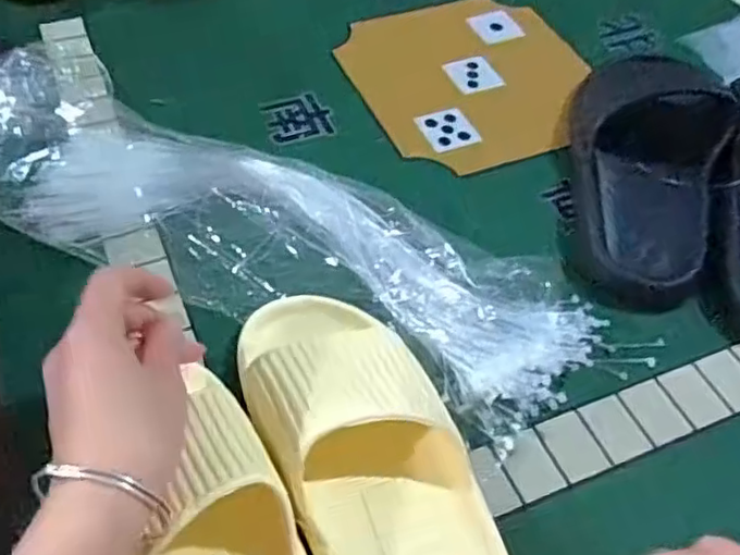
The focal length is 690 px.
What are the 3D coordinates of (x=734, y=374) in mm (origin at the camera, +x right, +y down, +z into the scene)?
(236, 63, 466)

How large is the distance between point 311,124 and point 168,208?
0.500 ft

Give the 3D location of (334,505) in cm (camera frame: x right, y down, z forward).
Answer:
(-1.9, 12.1, 36.4)

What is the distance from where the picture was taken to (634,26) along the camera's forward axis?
27.23 inches

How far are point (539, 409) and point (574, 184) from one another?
0.191 m

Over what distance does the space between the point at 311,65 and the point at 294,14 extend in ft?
0.240

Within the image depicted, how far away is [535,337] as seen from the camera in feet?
1.437

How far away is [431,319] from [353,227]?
3.54 inches

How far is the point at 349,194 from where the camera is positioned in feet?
1.630

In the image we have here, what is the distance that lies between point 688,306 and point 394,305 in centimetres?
20.1

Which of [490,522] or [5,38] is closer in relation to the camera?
[490,522]

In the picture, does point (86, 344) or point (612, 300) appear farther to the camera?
point (612, 300)

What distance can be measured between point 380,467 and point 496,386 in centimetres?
8.3

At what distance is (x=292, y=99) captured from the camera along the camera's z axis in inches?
23.17

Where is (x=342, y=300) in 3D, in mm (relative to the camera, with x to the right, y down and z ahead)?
(-18, 15, 445)

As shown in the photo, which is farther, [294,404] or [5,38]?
[5,38]

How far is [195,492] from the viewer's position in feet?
1.007

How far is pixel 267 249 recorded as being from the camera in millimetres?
477

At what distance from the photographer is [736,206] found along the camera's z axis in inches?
20.51

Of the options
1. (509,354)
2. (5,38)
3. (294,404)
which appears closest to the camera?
(294,404)

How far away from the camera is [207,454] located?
0.324 meters

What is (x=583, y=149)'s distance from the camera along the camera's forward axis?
55.4cm

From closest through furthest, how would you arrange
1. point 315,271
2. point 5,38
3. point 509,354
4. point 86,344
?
point 86,344 → point 509,354 → point 315,271 → point 5,38
